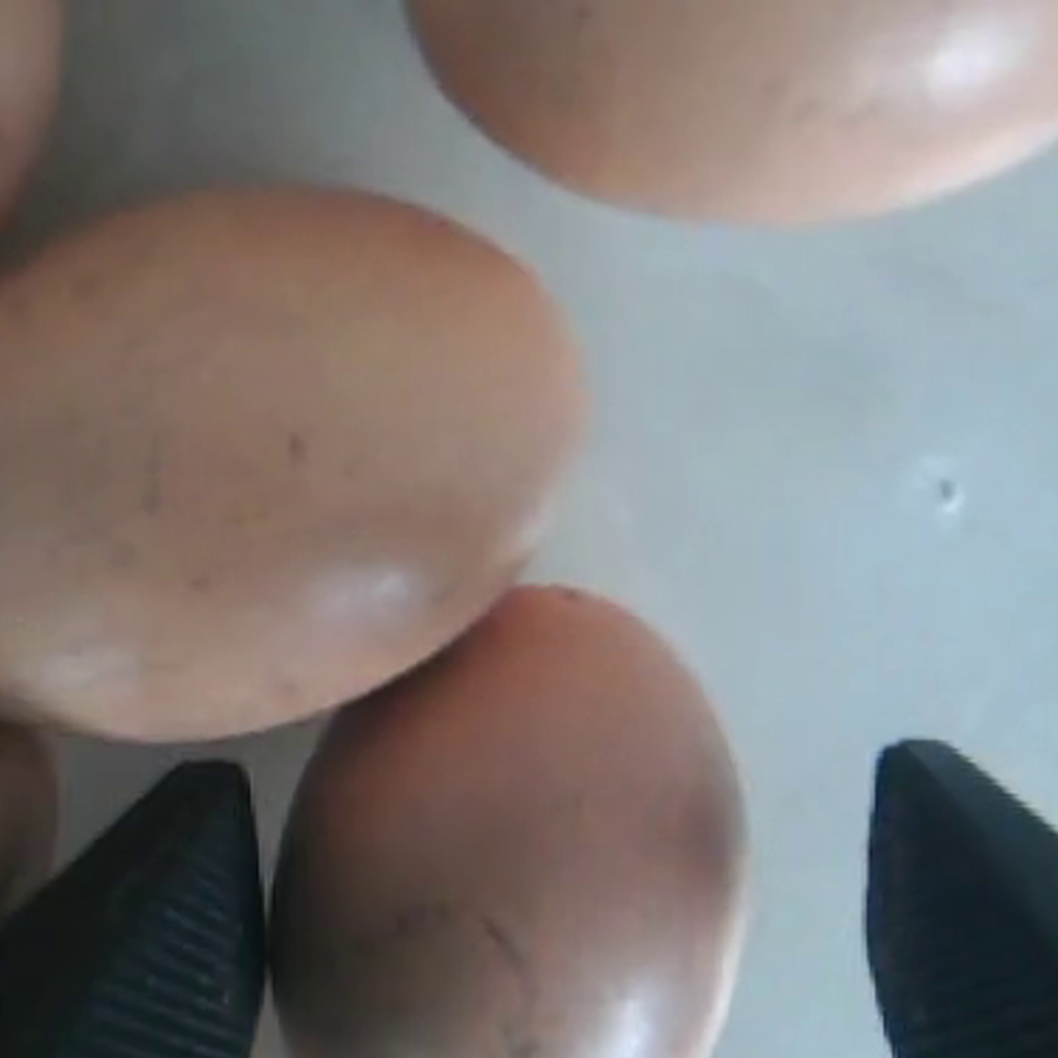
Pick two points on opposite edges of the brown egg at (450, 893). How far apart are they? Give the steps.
Actual span ≈ 3.9 cm
Edge pixels: (274, 893), (744, 893)
Span in pixels = 744 − 274 = 470 px
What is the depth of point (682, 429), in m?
0.14
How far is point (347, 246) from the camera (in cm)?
9.6
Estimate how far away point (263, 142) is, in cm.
12.8
